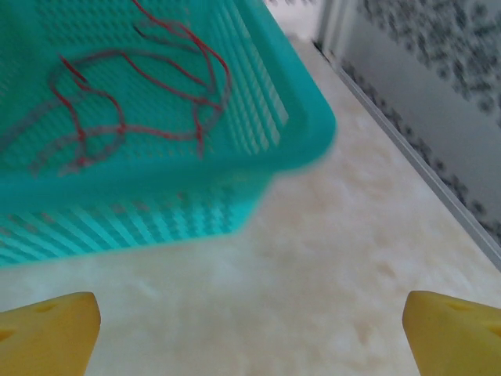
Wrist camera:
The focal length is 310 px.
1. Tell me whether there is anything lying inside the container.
Yes, there are thin red strands lying inside it.
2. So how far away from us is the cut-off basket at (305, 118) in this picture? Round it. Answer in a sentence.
It's 15 centimetres away.
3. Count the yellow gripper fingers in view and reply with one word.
Two
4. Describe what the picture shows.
A teal plastic basket with tangled red cords in it sits on a mottled beige surface beside a grey and white panel with a dark speckled pattern, with two yellow gripper fingers at the bottom edges.
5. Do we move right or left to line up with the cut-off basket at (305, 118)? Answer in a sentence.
The answer is right.
